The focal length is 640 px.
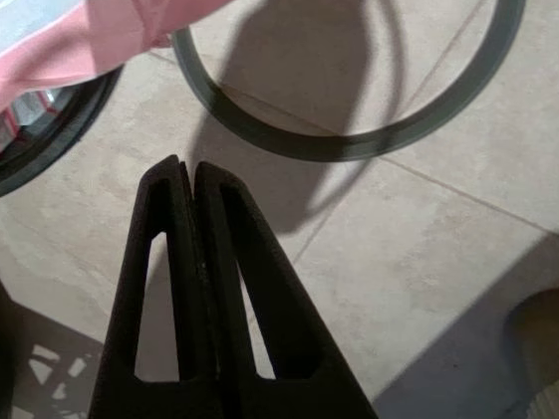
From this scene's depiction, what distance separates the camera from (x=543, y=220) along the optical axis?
0.620 metres

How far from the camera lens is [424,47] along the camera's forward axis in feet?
1.747

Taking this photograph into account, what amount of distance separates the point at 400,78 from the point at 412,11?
5.4cm

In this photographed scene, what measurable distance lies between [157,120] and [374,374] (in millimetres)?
370

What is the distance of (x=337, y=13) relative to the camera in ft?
1.709

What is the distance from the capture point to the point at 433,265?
0.653m

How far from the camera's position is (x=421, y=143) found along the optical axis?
1.906ft

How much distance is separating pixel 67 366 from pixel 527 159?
538 millimetres

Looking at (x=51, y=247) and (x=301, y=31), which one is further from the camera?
(x=51, y=247)

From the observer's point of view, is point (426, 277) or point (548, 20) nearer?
point (548, 20)

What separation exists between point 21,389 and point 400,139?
55.3 centimetres

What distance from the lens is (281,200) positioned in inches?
24.34

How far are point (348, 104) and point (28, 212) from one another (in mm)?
334

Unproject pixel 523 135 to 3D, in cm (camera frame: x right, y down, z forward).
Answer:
(19.2, -6.0, 57.2)

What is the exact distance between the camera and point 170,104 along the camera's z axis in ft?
1.853

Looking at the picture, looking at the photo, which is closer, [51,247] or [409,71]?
[409,71]

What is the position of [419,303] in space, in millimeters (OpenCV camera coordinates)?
(134, 92, 679)

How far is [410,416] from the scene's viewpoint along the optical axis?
2.523ft

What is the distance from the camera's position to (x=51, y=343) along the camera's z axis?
2.411ft

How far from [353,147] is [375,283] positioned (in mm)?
158

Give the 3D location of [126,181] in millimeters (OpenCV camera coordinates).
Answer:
(-147, -27, 608)
